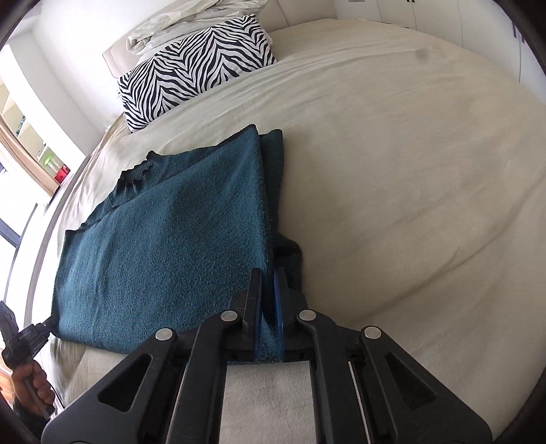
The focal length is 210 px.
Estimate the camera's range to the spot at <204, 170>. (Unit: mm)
249 mm

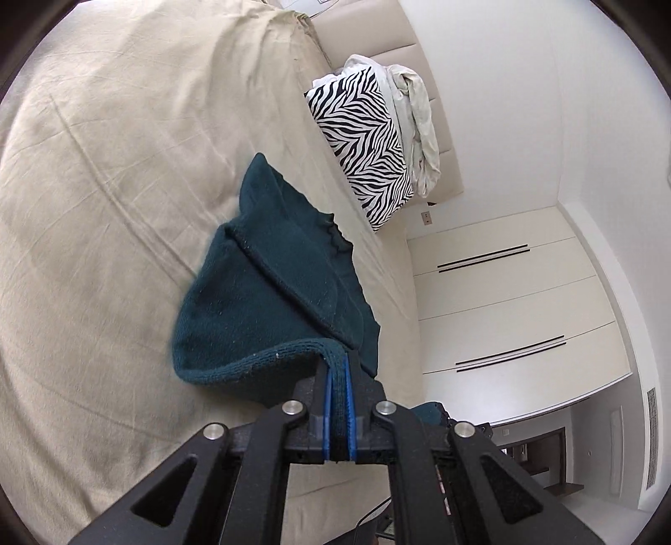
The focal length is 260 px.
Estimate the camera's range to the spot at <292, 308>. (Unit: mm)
351 mm

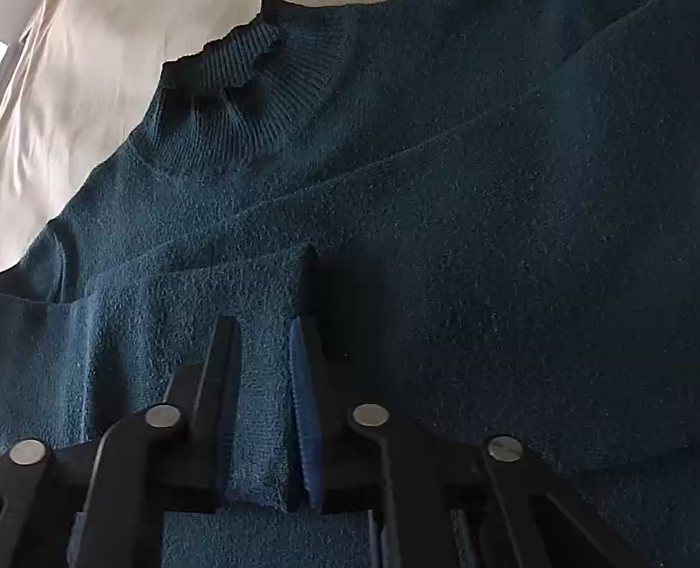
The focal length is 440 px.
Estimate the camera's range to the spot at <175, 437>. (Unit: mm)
75 mm

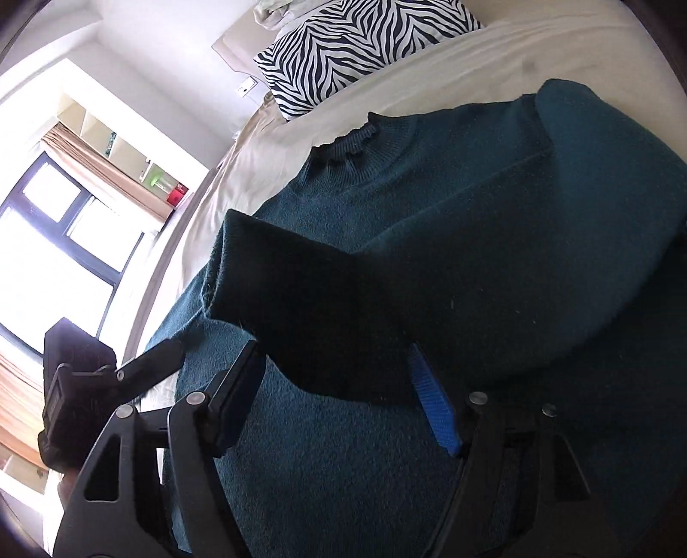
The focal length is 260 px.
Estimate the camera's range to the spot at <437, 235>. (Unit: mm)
140 mm

